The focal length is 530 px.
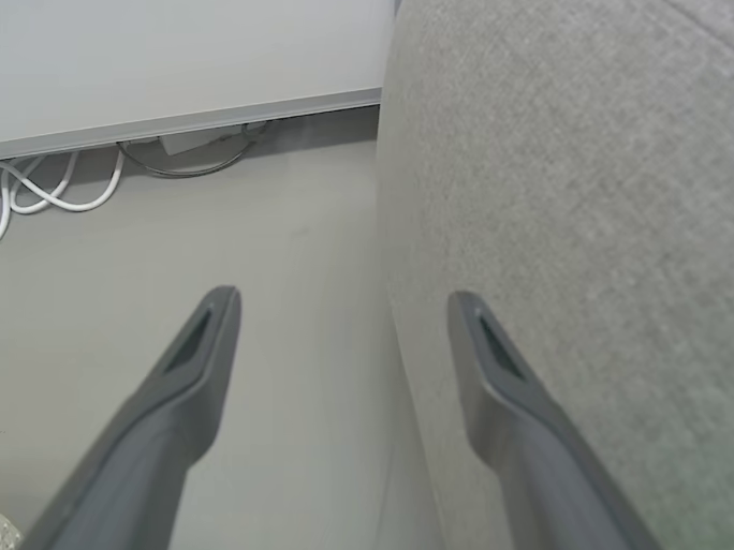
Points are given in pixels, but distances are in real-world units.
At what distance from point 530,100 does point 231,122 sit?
480 mm

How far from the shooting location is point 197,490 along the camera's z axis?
37.0 centimetres

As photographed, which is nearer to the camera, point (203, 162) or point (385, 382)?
point (385, 382)

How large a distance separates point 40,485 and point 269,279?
24.7 centimetres

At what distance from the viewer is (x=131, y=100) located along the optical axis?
0.52 meters

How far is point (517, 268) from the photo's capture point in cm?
13.8

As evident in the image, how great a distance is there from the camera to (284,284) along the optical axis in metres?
0.50

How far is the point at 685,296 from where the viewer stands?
0.09 meters

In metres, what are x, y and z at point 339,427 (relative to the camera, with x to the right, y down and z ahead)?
(-0.022, 0.117, 0.402)

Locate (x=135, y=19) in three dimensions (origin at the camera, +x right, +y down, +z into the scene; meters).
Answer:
(-0.210, -0.231, 0.465)

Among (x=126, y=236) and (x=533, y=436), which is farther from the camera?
(x=126, y=236)

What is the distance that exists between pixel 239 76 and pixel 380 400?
13.76 inches

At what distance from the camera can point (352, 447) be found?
39.0 cm

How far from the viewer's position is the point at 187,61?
1.658 feet

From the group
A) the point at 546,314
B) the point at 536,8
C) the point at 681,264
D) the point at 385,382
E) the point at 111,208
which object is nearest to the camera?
the point at 681,264

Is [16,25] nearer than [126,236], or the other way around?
[16,25]

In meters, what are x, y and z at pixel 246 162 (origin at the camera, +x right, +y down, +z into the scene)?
(-0.145, -0.135, 0.622)

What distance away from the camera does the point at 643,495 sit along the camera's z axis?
0.09 meters

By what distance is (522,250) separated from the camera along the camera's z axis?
13.7 cm

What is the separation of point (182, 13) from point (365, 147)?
25.1 centimetres

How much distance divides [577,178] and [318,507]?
315 millimetres

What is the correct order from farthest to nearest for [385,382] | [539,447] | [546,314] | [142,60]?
[142,60], [385,382], [546,314], [539,447]

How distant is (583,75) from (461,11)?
0.08 meters
